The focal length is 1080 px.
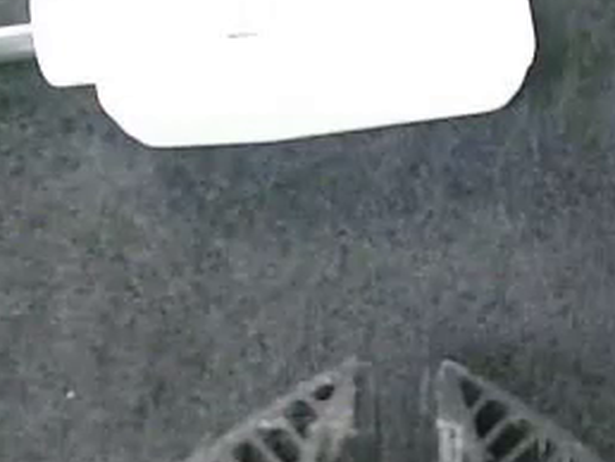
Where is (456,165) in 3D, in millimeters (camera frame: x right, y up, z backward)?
(19, 8, -136)

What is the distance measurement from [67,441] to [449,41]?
0.220 feet

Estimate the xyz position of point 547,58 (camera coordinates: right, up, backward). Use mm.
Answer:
(30, 22, -136)

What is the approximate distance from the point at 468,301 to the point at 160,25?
0.161 feet

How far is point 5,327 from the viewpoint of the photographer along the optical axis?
0.139 metres

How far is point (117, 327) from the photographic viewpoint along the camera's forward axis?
138 millimetres

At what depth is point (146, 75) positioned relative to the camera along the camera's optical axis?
124 millimetres

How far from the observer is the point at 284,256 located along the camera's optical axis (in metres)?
0.137

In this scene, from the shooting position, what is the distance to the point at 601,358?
0.433 feet

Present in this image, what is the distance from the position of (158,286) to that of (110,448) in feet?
0.067

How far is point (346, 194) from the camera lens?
137 millimetres

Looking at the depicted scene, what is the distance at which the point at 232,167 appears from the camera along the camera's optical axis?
0.138 m

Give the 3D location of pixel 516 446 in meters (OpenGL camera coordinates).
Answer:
(0.022, -0.023, -0.111)

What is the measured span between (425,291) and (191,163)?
0.110 feet

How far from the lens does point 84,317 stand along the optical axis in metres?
0.138

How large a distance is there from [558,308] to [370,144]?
0.032 m

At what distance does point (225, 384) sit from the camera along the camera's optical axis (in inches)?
5.36
